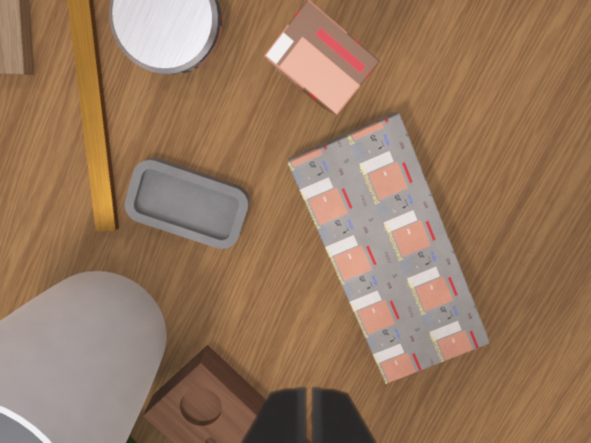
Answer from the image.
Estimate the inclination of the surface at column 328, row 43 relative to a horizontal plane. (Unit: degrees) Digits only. 0
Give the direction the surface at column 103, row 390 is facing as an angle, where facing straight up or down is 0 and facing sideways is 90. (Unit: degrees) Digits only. 89
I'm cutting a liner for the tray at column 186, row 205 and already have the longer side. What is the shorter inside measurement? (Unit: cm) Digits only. 4.1
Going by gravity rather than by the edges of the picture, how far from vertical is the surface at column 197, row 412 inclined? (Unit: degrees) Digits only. 90
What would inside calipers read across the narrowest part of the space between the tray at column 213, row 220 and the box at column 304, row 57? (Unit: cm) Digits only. 9.8
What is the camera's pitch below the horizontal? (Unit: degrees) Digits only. 77
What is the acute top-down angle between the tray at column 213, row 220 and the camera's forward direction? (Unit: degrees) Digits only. 73
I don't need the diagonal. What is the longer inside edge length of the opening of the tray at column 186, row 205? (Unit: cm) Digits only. 8.7
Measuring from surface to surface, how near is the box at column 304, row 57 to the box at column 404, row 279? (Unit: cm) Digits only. 2.8
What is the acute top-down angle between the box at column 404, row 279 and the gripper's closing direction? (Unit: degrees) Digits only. 66
